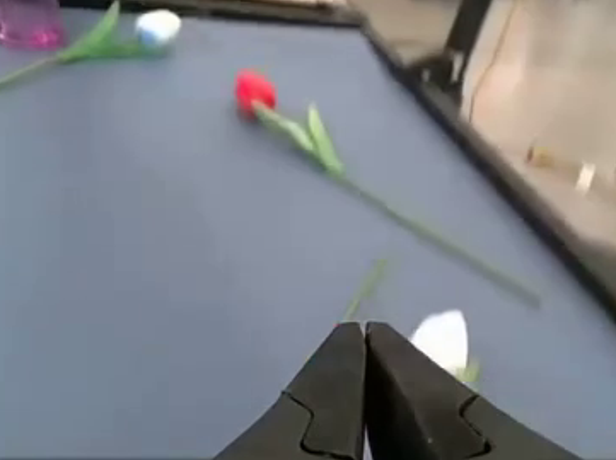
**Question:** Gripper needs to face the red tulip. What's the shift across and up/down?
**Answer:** Left 6.5 cm, up 2.0 cm.

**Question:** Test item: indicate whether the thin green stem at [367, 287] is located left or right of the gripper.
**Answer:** Right.

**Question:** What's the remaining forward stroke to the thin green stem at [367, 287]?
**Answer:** Roughly 24.6 cm.

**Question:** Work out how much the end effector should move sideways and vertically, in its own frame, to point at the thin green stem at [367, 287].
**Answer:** Right 2.6 cm, down 9.6 cm.

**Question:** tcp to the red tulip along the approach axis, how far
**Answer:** Roughly 42.9 cm.

